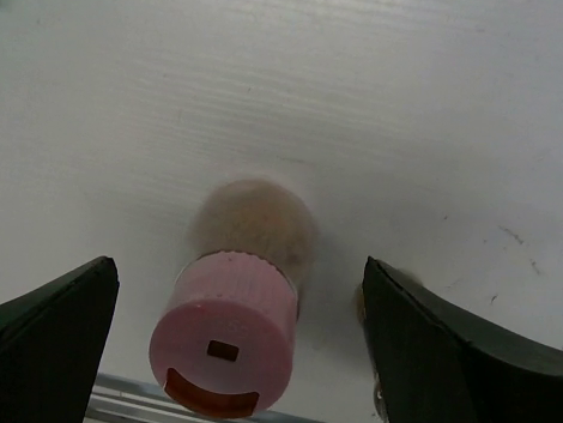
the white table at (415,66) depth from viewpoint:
21.4cm.
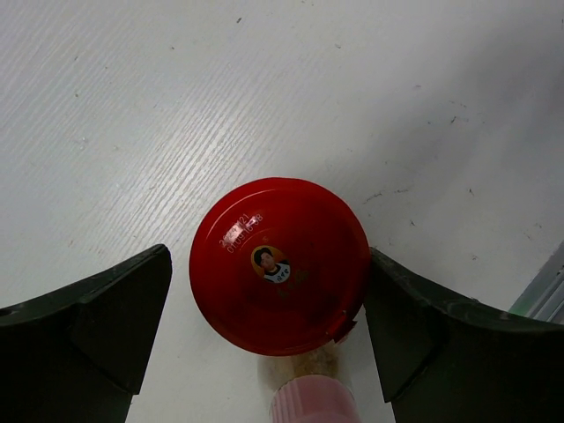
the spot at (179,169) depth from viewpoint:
25.1cm.
